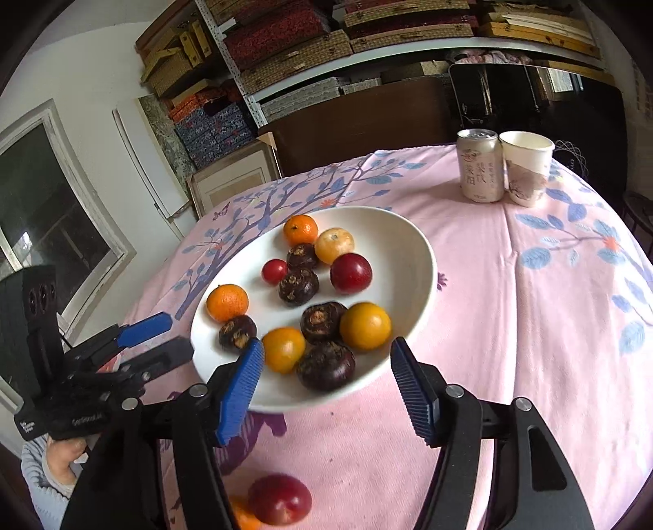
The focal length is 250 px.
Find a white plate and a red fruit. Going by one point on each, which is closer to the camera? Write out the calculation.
White plate: pixel (398, 251), depth ≈ 24.6 cm
Red fruit: pixel (350, 269), depth ≈ 22.0 cm
Comparison: 22.0 < 24.6
Closer: red fruit
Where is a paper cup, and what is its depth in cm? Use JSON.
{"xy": [527, 151], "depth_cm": 18.6}
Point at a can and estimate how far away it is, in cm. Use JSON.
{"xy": [477, 146], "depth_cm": 23.0}
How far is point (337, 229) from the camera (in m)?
0.270
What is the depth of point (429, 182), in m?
0.354
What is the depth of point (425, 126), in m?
0.855
